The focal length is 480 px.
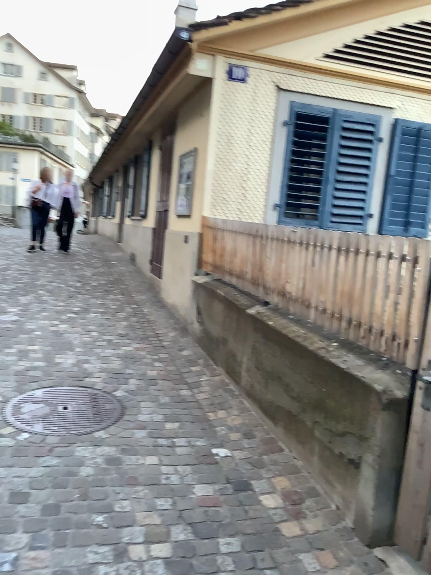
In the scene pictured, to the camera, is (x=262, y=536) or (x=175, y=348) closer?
(x=262, y=536)

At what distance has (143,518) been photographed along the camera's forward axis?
2.09 metres

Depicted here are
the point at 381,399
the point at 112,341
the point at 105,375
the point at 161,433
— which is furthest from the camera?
the point at 112,341

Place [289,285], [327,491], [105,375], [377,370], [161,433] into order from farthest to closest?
[105,375] → [289,285] → [161,433] → [327,491] → [377,370]

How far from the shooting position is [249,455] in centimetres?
272

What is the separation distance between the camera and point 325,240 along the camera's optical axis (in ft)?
8.96

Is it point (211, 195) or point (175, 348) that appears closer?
point (175, 348)

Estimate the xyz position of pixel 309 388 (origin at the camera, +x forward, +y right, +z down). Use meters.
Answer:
(2.66, 0.53, 0.60)

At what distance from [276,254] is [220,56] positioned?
8.56ft

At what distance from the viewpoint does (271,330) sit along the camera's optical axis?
315 centimetres

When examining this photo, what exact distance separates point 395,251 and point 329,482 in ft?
4.00

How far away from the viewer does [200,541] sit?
1.99m

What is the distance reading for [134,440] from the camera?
2.75 metres

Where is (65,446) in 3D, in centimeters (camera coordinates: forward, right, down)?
(259, -81, 90)

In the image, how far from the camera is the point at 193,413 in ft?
10.5

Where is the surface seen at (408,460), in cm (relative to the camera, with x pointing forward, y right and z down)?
(204, 83, 76)

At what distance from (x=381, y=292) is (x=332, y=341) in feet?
1.63

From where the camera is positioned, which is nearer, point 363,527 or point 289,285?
point 363,527

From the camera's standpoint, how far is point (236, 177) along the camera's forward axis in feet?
16.3

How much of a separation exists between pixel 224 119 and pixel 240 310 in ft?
7.41

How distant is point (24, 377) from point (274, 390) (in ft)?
5.86

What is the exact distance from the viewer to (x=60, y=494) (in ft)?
7.18

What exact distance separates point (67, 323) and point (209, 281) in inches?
60.6
